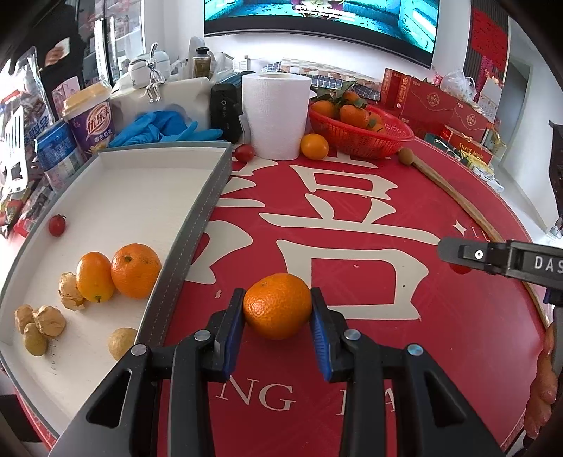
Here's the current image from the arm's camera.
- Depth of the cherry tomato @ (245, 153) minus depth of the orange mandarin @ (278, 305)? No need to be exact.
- 13 centimetres
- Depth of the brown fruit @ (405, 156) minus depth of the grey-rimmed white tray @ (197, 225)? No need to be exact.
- 11 centimetres
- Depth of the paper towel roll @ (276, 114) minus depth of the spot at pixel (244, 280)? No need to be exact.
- 6 centimetres
